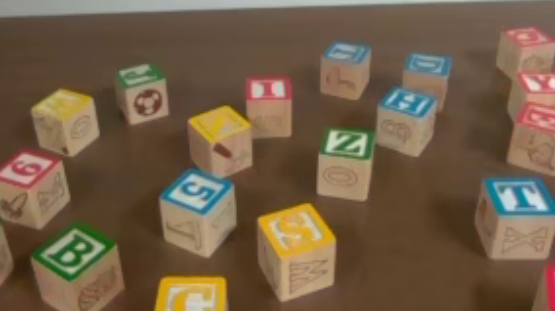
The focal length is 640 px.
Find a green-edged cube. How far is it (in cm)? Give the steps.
Position in the image: (79, 274)
Edges: (44, 300), (113, 241)
Span in pixels = √((113 - 44)² + (300 - 241)²) = 91 px
Physical span ≈ 4.5 cm
Distance from the camera = focal length · physical span / span in pixels = 640 · 4.5 / 91 = 31.6 cm
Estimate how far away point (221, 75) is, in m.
0.514
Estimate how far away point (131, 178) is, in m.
0.401
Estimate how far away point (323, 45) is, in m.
0.554
